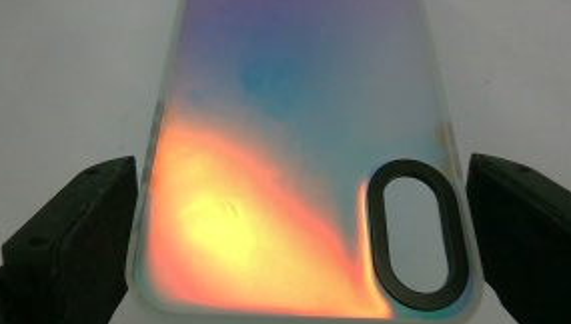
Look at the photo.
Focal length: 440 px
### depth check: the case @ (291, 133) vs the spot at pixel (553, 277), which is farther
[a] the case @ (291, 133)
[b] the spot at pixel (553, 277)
a

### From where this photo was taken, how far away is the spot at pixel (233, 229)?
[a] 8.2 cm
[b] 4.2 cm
a

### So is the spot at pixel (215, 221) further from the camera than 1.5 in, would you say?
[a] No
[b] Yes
b

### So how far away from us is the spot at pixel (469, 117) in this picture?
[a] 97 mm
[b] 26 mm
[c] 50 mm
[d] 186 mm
d

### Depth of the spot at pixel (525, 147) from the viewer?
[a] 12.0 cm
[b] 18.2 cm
b

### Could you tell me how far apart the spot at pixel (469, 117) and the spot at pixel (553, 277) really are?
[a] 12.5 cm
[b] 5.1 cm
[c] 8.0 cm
a

